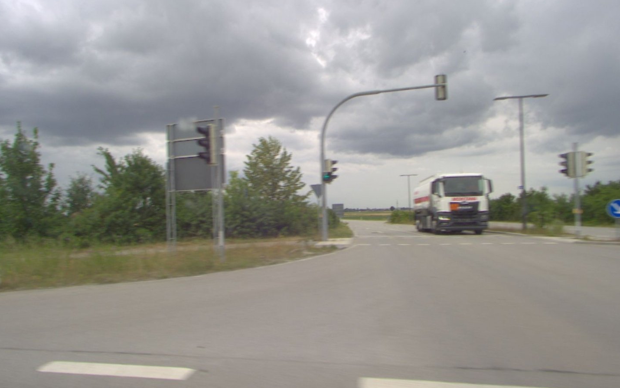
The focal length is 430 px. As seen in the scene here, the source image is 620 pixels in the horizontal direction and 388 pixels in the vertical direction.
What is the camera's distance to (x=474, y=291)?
6979 millimetres

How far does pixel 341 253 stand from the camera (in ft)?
42.1

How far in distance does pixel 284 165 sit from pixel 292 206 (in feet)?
7.46

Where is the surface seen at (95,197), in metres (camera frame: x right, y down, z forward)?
(-10.38, 0.14, 20.10)

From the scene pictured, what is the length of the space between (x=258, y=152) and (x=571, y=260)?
16.8 m

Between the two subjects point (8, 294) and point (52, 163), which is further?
point (52, 163)

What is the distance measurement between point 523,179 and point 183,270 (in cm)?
1883

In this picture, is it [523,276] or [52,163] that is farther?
[52,163]

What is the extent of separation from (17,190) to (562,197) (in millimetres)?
43210

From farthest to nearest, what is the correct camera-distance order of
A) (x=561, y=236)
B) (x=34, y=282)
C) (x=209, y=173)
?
(x=561, y=236) → (x=209, y=173) → (x=34, y=282)

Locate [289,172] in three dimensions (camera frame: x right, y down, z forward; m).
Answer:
(-1.17, -1.17, 24.32)

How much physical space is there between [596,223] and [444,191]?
767 inches

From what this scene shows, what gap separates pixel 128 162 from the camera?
20317mm

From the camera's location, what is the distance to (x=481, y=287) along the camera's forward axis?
289 inches

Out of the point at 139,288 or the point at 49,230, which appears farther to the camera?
the point at 49,230

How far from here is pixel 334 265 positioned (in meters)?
10.1

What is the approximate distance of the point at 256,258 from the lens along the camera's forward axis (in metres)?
11.4

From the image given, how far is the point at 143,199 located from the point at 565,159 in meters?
17.9

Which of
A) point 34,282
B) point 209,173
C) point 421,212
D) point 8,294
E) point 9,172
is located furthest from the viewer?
point 421,212

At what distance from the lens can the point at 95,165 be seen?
2171 centimetres

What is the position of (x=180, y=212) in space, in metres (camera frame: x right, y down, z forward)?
(-6.17, 0.85, 19.95)

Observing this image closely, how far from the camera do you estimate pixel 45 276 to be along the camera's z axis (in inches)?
340

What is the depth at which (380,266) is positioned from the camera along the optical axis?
32.7 feet
